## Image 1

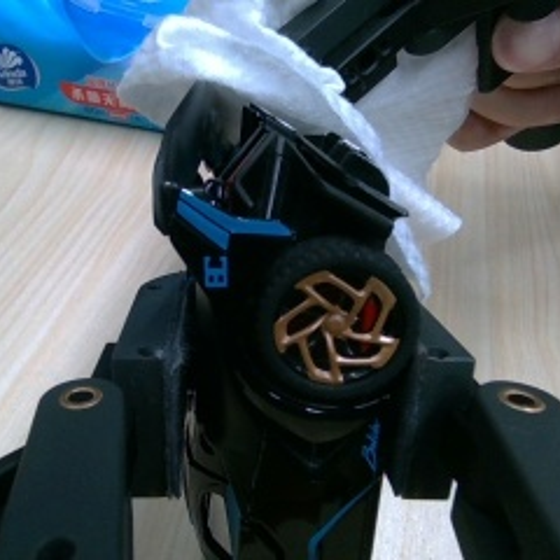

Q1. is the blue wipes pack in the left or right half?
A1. left

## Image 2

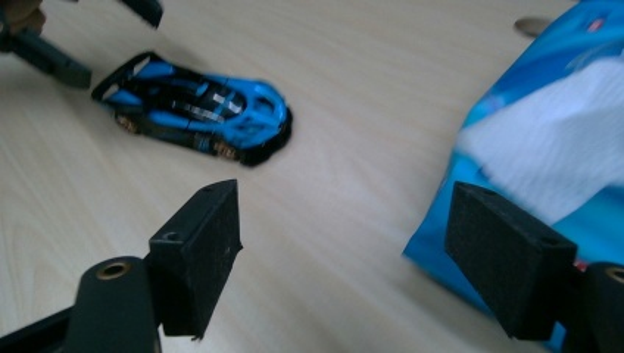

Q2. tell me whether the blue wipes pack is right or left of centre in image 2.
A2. right

